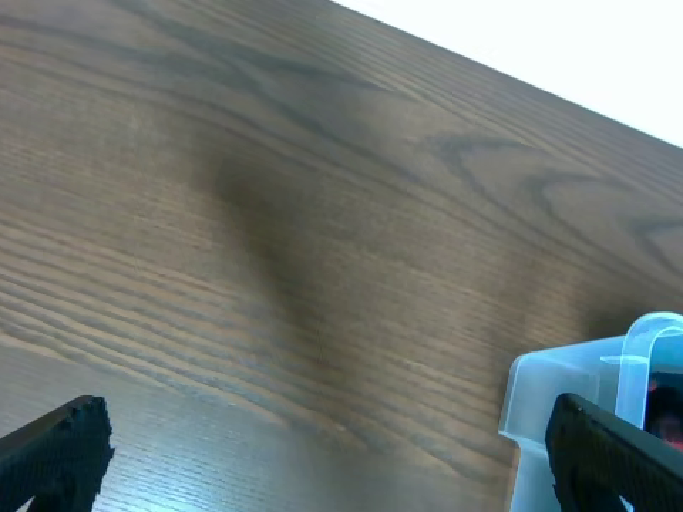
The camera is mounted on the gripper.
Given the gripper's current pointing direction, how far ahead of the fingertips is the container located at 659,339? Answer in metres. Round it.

0.14 m

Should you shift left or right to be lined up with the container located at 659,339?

right

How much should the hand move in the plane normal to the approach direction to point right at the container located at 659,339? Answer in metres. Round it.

right: 0.19 m, down: 0.08 m

